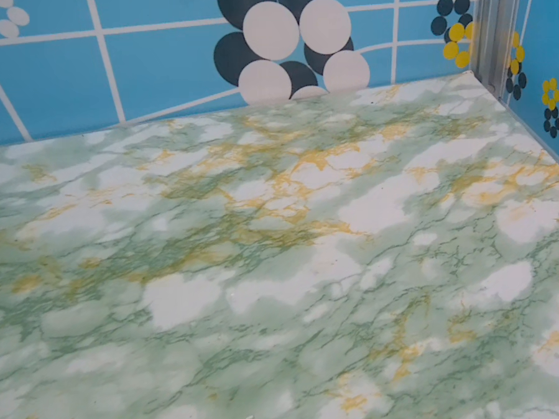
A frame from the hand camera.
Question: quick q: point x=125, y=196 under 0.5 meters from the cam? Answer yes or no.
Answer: yes

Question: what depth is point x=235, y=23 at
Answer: The depth at point x=235, y=23 is 0.453 meters.

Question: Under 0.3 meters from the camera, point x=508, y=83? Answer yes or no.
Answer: no

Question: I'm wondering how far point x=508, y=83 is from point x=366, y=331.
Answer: In the real scene, point x=366, y=331 and point x=508, y=83 are separated by 0.376 meters, point to point.

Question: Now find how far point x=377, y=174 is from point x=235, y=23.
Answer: The vector from point x=235, y=23 to point x=377, y=174 has a length of 0.216 meters.

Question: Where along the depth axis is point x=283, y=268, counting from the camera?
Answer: The camera is separated from point x=283, y=268 by 0.296 meters.

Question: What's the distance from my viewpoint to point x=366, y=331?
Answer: Looking through the camera, point x=366, y=331 is about 0.246 meters away.

